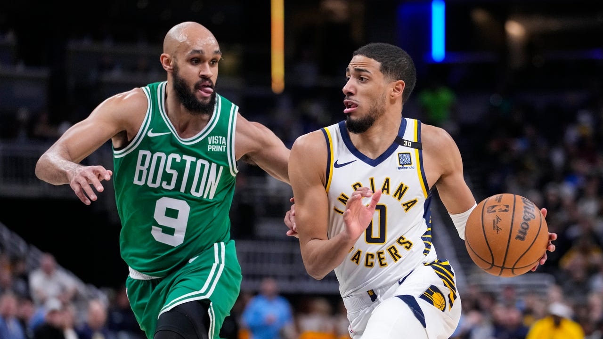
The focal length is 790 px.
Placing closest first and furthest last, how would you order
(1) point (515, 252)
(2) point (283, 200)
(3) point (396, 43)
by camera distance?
(1) point (515, 252), (2) point (283, 200), (3) point (396, 43)

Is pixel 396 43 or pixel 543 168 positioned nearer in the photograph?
pixel 543 168

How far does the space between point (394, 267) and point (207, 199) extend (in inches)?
58.4

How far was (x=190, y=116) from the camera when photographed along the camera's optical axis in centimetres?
587

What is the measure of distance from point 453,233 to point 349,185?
46.1 feet

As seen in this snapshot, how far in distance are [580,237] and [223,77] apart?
1181cm

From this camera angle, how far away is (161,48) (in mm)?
23312

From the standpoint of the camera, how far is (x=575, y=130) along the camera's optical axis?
2070cm

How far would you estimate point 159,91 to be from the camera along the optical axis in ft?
19.5

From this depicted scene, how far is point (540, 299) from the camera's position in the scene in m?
14.4

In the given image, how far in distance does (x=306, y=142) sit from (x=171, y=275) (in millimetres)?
1433

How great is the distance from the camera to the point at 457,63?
2614 centimetres

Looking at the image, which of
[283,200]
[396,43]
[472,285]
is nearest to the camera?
[472,285]

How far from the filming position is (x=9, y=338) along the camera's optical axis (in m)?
11.2

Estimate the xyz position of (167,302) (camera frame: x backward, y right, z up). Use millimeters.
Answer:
(-5410, -913, -907)

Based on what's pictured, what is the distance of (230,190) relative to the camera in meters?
6.04

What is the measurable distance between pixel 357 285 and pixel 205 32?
2.16 metres

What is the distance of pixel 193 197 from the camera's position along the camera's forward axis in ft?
18.9

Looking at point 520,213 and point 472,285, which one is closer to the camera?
point 520,213

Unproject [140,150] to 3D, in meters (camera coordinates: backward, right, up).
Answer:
(-5.74, -1.17, 0.13)

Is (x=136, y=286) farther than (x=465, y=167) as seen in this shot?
No

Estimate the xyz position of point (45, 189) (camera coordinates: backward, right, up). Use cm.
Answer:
(-1764, -569, -46)

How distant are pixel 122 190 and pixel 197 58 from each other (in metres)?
1.12
